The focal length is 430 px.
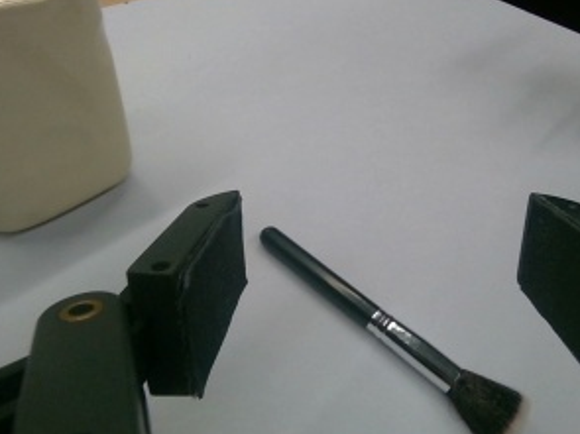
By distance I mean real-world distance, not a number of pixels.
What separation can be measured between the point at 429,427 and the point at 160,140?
22.7cm

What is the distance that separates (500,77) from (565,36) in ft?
0.55

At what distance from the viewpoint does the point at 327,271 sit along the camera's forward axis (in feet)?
0.71

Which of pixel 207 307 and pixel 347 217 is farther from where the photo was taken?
pixel 347 217

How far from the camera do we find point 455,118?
0.34 metres

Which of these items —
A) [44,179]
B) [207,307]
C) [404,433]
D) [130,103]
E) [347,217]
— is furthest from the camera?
[130,103]

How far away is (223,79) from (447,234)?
20.8 cm

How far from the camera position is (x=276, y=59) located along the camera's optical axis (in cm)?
36.8

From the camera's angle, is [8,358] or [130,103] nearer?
[8,358]

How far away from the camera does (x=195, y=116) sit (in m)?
0.31

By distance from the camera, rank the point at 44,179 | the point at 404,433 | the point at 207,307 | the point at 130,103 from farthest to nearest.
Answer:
the point at 130,103 → the point at 44,179 → the point at 404,433 → the point at 207,307

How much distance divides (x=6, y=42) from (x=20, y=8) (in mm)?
13

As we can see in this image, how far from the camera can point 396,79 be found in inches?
14.54

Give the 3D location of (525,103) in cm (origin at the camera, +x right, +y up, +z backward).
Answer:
(21.6, 10.5, -36.8)

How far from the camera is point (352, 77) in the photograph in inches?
14.29

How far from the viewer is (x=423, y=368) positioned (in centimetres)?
18.6

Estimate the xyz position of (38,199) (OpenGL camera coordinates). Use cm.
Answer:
(-11.7, 0.8, -21.5)

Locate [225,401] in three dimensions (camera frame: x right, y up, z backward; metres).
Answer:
(-0.026, -0.077, -0.181)

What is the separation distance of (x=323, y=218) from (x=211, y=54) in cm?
19.5

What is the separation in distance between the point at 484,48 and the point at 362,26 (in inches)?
5.19

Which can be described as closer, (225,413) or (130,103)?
(225,413)

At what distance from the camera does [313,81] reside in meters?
0.35

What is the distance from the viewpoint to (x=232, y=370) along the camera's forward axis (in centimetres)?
19.0
